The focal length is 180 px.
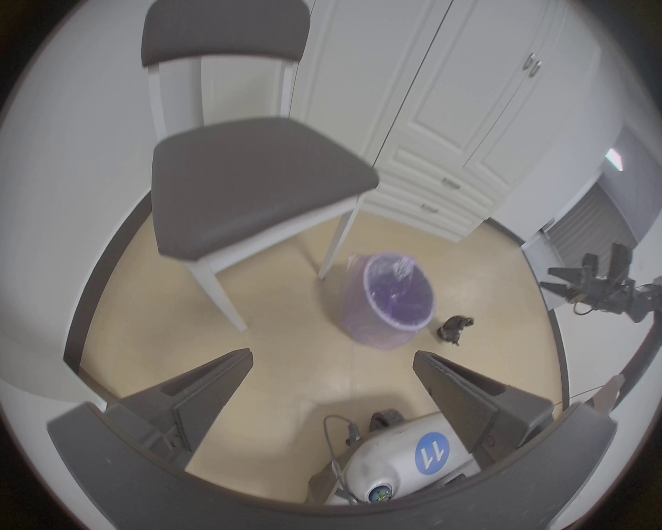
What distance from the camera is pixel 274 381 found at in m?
0.46

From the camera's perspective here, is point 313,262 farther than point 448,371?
Yes

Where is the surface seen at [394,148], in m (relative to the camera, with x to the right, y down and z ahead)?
(0.274, -0.495, 0.647)

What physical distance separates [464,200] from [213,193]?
1091 mm

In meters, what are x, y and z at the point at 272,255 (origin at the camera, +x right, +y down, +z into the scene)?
(-0.223, -0.041, 0.674)

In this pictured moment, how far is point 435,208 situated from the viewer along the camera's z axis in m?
0.88

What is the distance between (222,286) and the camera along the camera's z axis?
1.835 feet

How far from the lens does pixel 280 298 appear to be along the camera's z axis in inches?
23.47

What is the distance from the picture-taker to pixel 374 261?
469 mm

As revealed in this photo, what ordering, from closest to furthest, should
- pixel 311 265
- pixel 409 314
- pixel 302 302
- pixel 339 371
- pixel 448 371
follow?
pixel 448 371
pixel 409 314
pixel 339 371
pixel 302 302
pixel 311 265

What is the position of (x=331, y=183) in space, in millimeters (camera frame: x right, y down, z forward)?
(3, -128, 262)

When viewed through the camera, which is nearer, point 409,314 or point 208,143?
point 208,143

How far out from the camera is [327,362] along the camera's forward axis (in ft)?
1.73

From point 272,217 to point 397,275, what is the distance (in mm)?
393

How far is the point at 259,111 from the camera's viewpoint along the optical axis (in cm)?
54.5

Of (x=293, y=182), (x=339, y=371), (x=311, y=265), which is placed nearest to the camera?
(x=293, y=182)

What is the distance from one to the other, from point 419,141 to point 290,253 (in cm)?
70.7

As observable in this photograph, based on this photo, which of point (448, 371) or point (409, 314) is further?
point (409, 314)

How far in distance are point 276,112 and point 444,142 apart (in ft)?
2.31

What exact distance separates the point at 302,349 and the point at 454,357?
2.184 feet

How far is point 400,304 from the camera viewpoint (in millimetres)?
519

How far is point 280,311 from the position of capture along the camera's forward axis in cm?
57.5

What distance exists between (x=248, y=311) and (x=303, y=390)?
305mm
